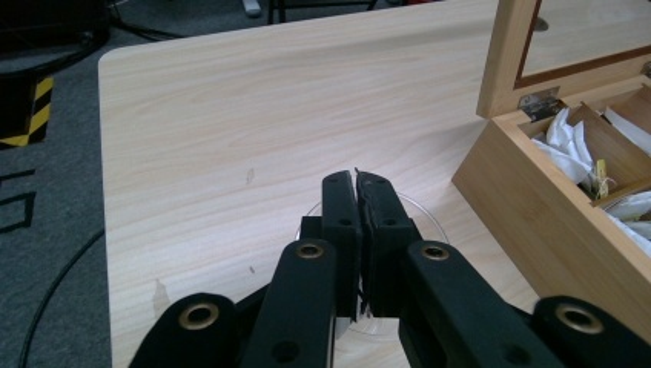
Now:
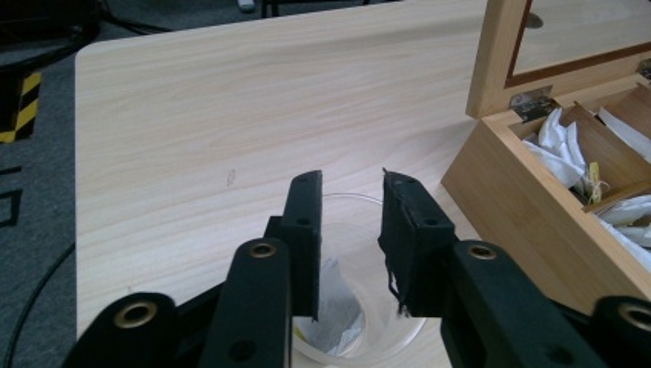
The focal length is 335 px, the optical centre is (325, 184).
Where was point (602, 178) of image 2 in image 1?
[609, 175]
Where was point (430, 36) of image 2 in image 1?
[438, 39]
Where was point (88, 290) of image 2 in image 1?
[119, 282]
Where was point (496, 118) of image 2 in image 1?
[506, 118]
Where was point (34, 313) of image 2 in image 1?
[48, 312]
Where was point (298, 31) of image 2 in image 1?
[310, 36]
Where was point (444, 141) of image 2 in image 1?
[454, 141]
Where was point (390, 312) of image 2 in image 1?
hidden
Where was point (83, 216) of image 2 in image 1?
[111, 213]
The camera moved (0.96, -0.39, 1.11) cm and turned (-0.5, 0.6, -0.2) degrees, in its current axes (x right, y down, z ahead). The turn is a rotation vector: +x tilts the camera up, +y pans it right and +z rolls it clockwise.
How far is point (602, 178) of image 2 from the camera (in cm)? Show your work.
In image 1: (609, 175)
Lens distortion: small
Without the rotation = (609, 175) rotated by (0.5, -0.6, 0.2) degrees = (603, 173)
Parallax in y = 173 - 178 = -5 px, too small to triangulate
Estimated depth ≈ 23.2 cm
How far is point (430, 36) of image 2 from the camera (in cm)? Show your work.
In image 1: (438, 39)
Lens distortion: small
Without the rotation = (438, 39) rotated by (0.5, -0.6, 0.2) degrees = (435, 36)
Parallax in x = 435 - 430 = 5 px, too small to triangulate
Estimated depth ≈ 41.6 cm
